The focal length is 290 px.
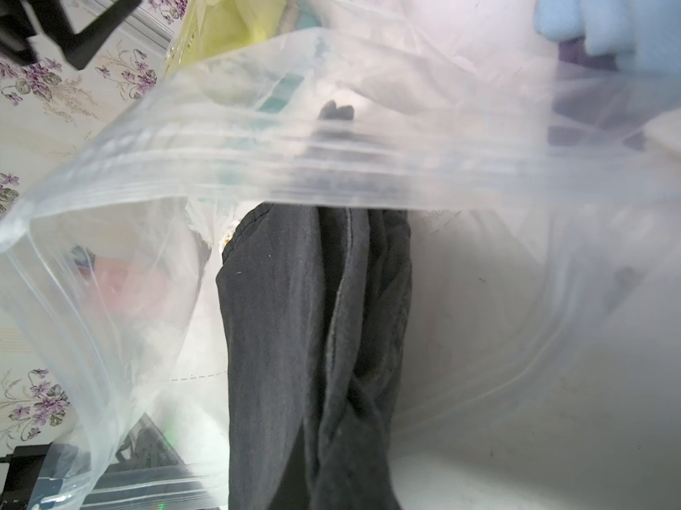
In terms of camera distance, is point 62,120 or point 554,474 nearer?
point 554,474

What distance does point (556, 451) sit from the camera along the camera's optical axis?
119mm

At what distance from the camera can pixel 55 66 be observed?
1.770 ft

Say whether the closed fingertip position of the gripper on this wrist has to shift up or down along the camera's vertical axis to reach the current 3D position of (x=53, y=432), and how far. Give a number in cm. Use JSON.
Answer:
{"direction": "down", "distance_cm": 25.7}

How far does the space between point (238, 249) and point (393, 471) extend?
178mm

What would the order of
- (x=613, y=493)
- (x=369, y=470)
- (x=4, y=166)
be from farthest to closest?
(x=4, y=166), (x=613, y=493), (x=369, y=470)

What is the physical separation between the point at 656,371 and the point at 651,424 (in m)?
0.017

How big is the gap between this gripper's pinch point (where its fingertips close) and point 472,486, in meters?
0.091

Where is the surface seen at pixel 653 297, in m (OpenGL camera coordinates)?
(0.112, -0.014, -0.107)

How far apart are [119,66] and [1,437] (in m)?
0.699

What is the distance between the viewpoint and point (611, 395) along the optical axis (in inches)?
4.35

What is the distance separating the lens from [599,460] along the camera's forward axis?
0.360ft

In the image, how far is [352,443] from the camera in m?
0.070

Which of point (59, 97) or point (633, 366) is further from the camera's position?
point (59, 97)

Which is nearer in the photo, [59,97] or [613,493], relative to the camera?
[613,493]

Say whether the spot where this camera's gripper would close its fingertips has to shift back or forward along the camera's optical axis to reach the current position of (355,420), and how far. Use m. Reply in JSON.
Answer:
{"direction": "back", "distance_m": 0.019}

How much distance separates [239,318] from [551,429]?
0.195 metres

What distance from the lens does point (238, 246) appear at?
236mm

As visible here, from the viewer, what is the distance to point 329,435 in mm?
73

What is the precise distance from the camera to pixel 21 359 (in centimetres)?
48.8

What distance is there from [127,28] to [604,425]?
938 mm

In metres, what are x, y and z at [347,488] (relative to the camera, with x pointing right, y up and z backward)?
(0.001, -0.046, -0.061)

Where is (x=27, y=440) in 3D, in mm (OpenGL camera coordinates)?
(-555, -307, -488)

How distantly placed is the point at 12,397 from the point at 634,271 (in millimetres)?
805

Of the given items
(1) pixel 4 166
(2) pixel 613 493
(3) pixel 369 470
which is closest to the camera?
(3) pixel 369 470

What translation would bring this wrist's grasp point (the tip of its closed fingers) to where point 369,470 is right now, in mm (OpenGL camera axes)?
(10, 4, 29)

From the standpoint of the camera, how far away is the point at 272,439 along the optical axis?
0.159 metres
